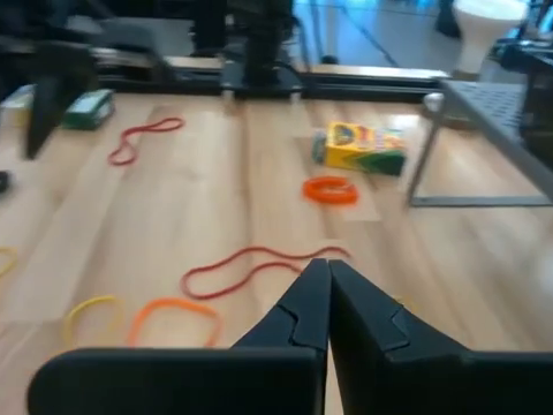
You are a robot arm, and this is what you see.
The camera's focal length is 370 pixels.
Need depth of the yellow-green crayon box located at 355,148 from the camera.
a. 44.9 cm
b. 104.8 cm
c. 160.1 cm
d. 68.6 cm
a.
